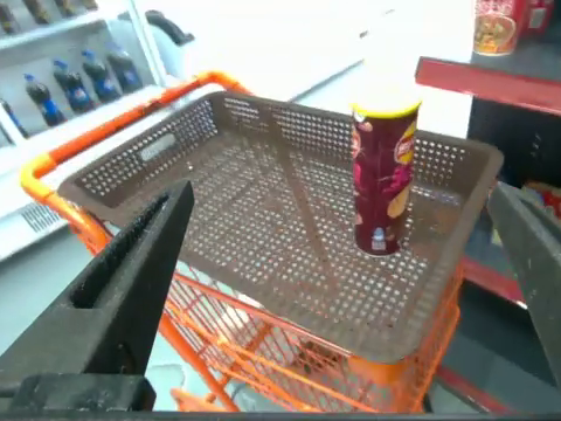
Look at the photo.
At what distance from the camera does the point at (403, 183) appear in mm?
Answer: It's 415 mm away.
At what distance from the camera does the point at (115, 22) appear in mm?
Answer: It's 1620 mm away.
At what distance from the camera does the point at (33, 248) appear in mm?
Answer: It's 1593 mm away.
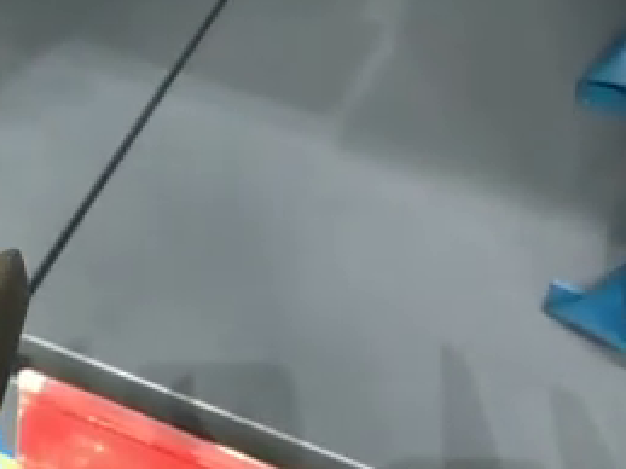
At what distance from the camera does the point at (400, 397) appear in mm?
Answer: It's 230 mm away.
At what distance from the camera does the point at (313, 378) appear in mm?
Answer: It's 230 mm away.
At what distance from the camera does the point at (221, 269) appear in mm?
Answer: It's 250 mm away.
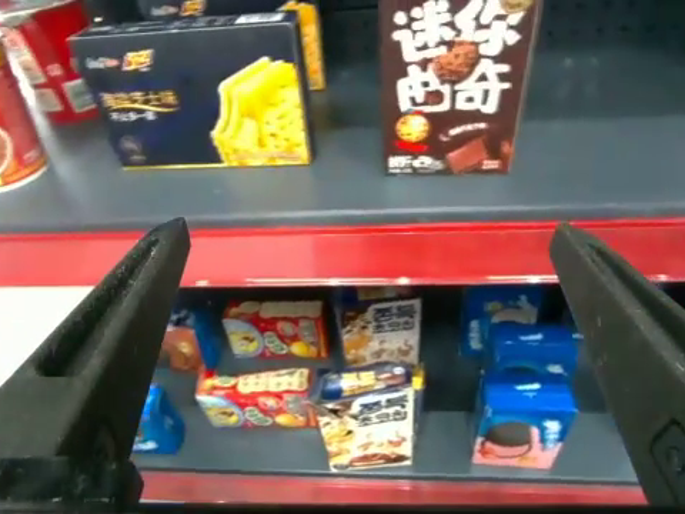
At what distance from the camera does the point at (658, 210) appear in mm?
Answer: It's 301 mm away.
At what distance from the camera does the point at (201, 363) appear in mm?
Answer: It's 677 mm away.
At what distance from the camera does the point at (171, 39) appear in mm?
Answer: It's 306 mm away.
